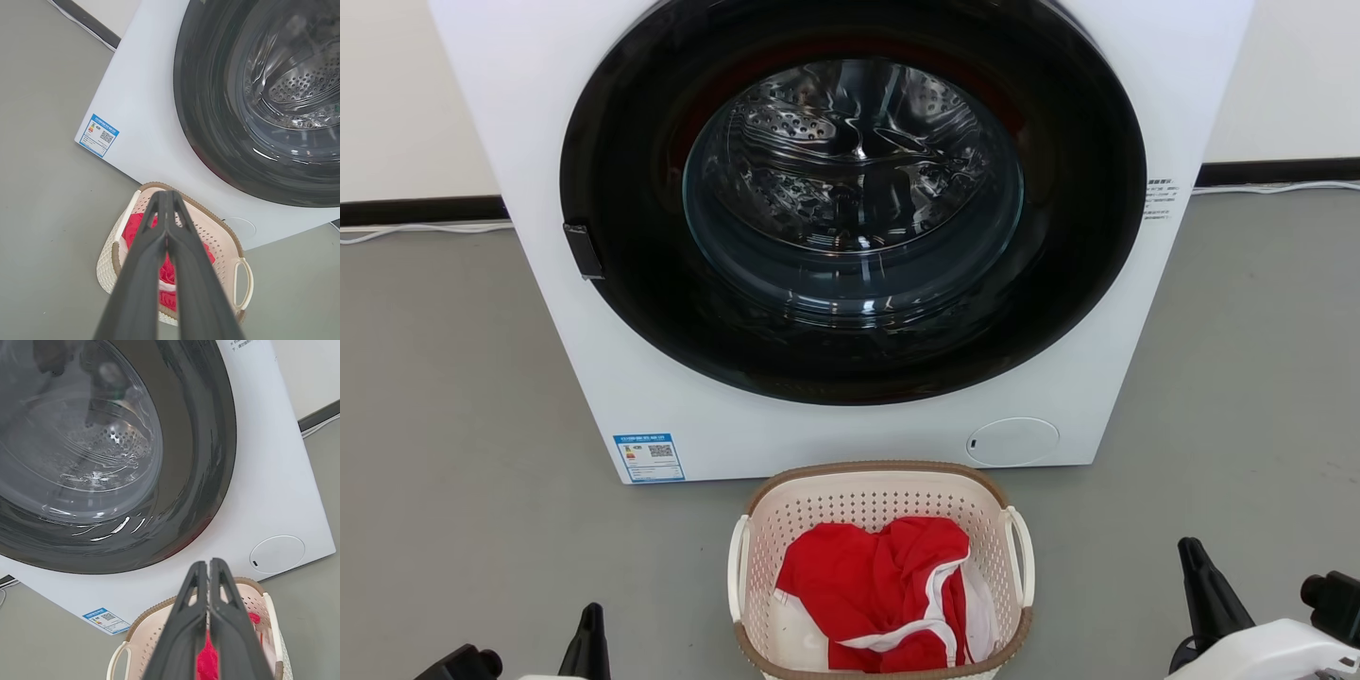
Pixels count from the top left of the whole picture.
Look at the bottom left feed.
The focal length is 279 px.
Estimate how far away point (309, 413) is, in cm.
94.5
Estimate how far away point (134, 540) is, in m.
0.484
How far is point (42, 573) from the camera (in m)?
0.578
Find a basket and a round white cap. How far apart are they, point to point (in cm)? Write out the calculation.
Basket: at (141, 640), depth ≈ 56.6 cm
Round white cap: at (277, 553), depth ≈ 58.5 cm
Gap across the image ≈ 33.1 cm
Depth gap = 58.5 - 56.6 = 1.9 cm
Straight-line distance = √(gap across the image² + depth gap²) = √(33.1² + 1.9²) = 33.2 cm
